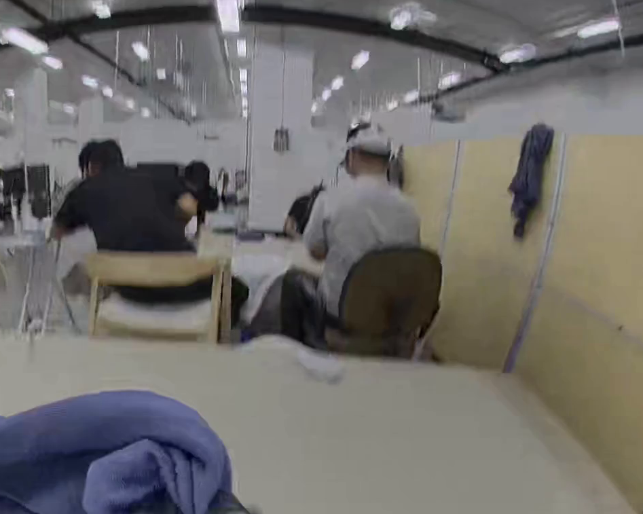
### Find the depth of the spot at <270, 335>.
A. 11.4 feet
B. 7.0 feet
B. 7.0 feet

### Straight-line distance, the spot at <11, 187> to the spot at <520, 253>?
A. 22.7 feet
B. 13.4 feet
A. 22.7 feet

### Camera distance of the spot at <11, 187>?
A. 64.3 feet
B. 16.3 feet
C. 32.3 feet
B. 16.3 feet

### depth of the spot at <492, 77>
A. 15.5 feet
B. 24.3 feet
B. 24.3 feet

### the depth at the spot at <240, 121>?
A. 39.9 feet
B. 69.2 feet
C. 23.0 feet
C. 23.0 feet

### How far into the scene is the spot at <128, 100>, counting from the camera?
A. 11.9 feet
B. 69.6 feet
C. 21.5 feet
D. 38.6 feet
C. 21.5 feet

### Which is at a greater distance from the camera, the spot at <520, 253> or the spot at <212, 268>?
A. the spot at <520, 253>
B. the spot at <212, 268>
A. the spot at <520, 253>

